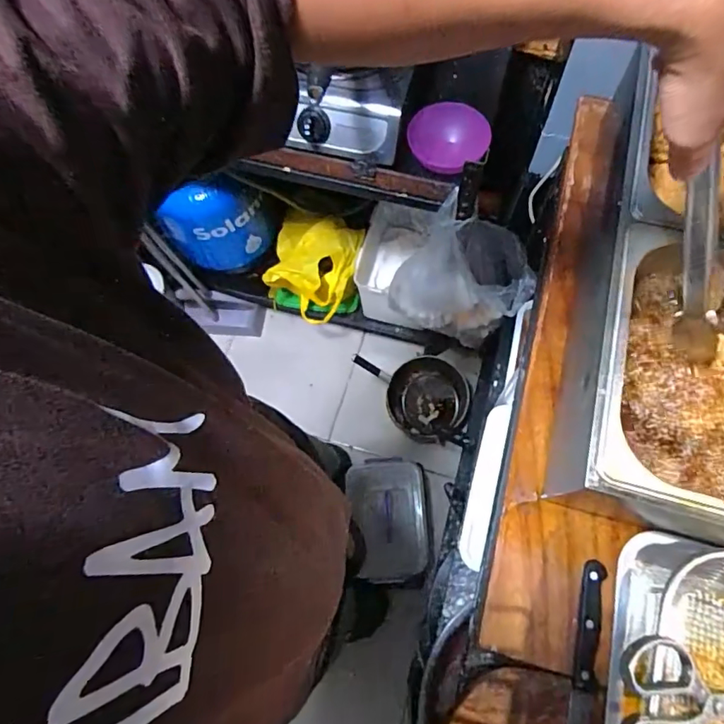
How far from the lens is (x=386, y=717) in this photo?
1.329 metres

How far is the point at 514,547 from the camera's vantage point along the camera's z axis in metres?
0.555

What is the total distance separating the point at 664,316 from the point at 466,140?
1.721 ft

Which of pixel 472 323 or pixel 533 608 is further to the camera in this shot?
pixel 472 323

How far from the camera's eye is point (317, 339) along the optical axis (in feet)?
5.538

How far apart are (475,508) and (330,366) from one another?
0.897 meters

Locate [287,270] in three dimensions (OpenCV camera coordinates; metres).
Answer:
(-0.185, -0.236, 1.287)

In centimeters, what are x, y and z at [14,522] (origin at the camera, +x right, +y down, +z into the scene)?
(-13.3, 6.1, 20.8)

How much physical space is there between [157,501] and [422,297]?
34.00 inches

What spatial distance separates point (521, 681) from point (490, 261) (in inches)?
27.56

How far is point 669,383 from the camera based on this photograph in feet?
1.614

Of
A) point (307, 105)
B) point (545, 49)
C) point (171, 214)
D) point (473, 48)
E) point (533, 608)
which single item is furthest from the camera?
point (171, 214)

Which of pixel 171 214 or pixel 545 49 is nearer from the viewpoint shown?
pixel 545 49

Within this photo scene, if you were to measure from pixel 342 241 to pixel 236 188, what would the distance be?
29.3cm

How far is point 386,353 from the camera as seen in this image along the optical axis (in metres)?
1.593

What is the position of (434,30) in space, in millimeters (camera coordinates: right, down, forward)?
(39, -177, 258)

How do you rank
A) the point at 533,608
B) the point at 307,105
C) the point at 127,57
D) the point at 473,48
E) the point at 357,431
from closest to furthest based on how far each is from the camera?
1. the point at 127,57
2. the point at 473,48
3. the point at 533,608
4. the point at 307,105
5. the point at 357,431

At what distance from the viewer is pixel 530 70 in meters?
1.040

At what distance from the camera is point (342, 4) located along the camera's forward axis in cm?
25.0

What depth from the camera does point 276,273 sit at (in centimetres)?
130.1

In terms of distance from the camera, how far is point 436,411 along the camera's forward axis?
151.7 centimetres

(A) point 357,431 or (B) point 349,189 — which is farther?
(A) point 357,431

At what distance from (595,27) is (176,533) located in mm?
343
